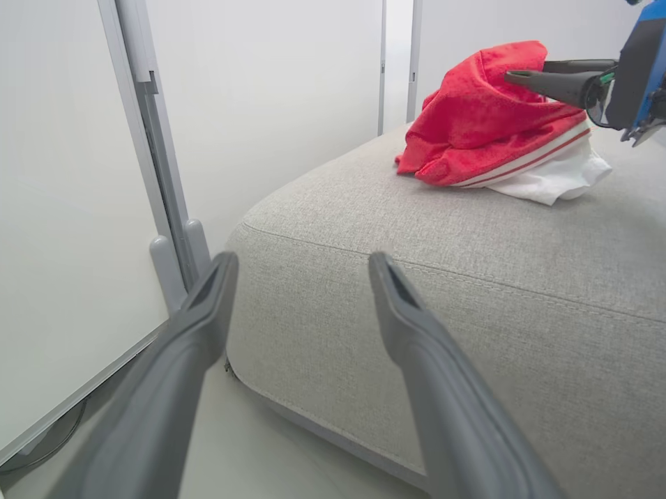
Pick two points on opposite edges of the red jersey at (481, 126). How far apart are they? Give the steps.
True size ≈ 14.8 cm
Endpoints: (447, 71), (526, 199)
Size in pixels = √((526 - 447)² + (199 - 71)²) = 150 px
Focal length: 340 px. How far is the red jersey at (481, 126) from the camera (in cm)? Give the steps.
Depth = focal length · true size / size in pixels = 340 · 14.8 / 150 = 33.5 cm
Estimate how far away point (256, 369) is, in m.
0.42
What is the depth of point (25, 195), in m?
0.41
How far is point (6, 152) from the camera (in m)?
0.39
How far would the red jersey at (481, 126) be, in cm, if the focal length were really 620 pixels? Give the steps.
Depth = focal length · true size / size in pixels = 620 · 14.8 / 150 = 61.2 cm
